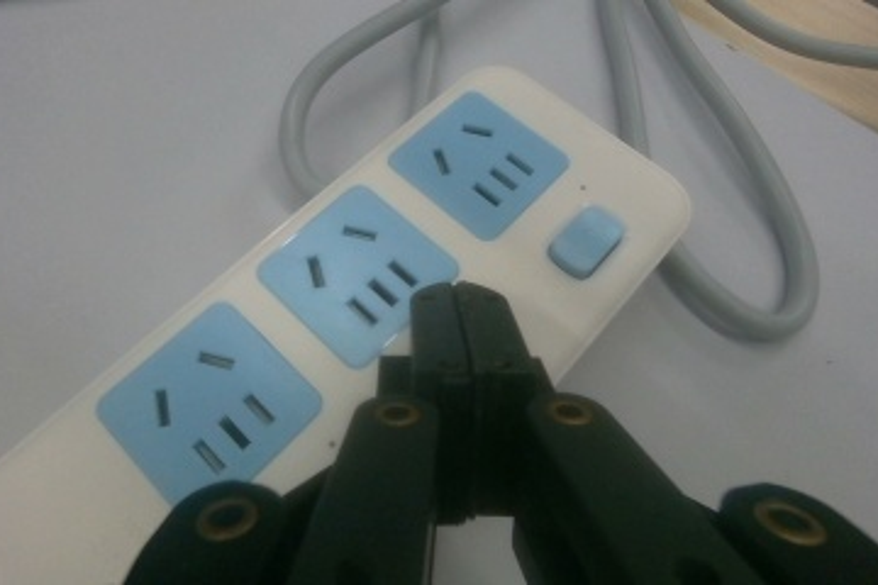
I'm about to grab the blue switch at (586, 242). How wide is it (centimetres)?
1.1 centimetres

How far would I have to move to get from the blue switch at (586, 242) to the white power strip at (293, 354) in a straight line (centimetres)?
7.1 centimetres

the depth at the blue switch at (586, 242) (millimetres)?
123 millimetres

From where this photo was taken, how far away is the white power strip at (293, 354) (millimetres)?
111 millimetres

